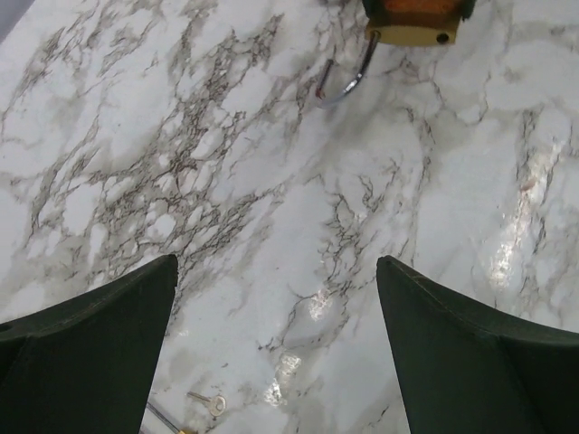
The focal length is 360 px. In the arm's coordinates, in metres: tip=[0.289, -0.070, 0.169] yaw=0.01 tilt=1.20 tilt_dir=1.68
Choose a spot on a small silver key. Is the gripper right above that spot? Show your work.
Small silver key: pixel (215, 404)
Going straight down, the gripper lands at: (329, 299)
Offset right in the picture ≈ -0.096 m
Offset up in the picture ≈ -0.082 m
Picture right, in the arm's axes = (cos(yaw), sin(yaw)) = (cos(0.01), sin(0.01)) = (1.000, 0.010)
Picture up, in the arm's axes = (-sin(yaw), cos(yaw)) = (-0.010, 1.000)
Move = offset right × picture right + offset up × picture up = -0.096 × (1.000, 0.010) + (-0.082) × (-0.010, 1.000) = (-0.095, -0.083) m
Goal = tip + move = (0.289, -0.070) + (-0.095, -0.083) = (0.194, -0.153) m
Distance to move = √((-0.095)² + (-0.083)²) = 0.126 m
Lined up (within 0.02 m)? 0.126 ≥ 0.02, so no
